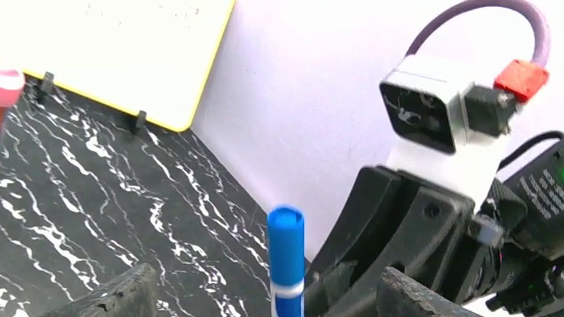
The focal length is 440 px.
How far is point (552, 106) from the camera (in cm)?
62.9
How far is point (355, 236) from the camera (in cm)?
22.7
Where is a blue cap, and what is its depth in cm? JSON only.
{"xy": [287, 263], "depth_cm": 17.4}
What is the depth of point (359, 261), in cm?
22.9
